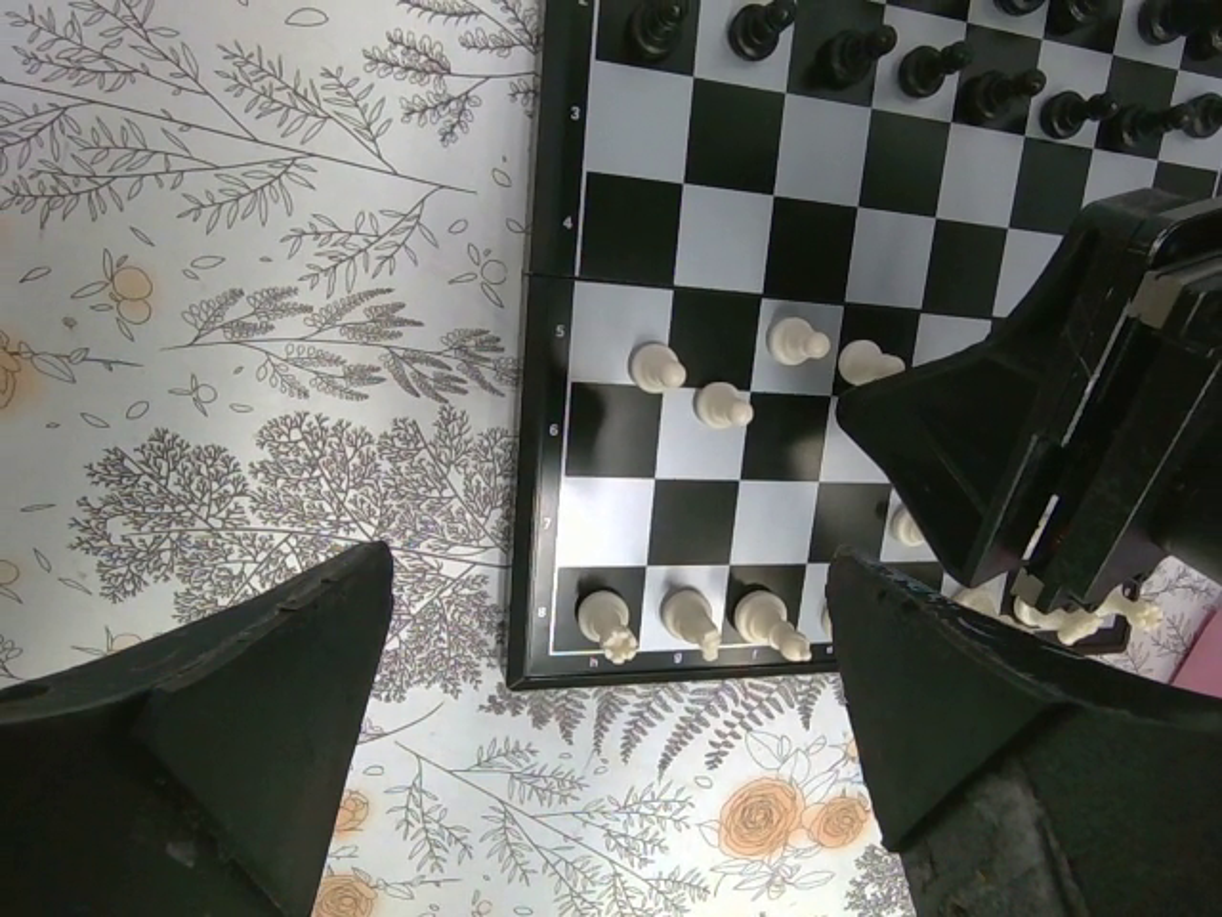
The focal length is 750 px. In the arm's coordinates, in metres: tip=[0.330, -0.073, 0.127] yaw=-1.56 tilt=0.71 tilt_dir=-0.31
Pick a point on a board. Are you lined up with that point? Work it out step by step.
Board: at (550, 383)
Spot straight below the gripper: (524, 465)
Gap right in the picture ≈ 0.008 m
Gap up in the picture ≈ 0.027 m
Picture right, in the arm's axes = (cos(yaw), sin(yaw)) = (cos(-1.56), sin(-1.56)) = (0.011, -1.000)
Picture up, in the arm's axes = (-sin(yaw), cos(yaw)) = (1.000, 0.011)
Move = gap right · picture right + gap up · picture up = 0.008 · (0.011, -1.000) + 0.027 · (1.000, 0.011) = (0.027, -0.008) m
Target = tip + move = (0.330, -0.073) + (0.027, -0.008) = (0.357, -0.081) m
Distance to move = √(0.027² + (-0.008)²) = 0.028 m
Lined up (within 0.02 m)? 0.028 ≥ 0.02, so no
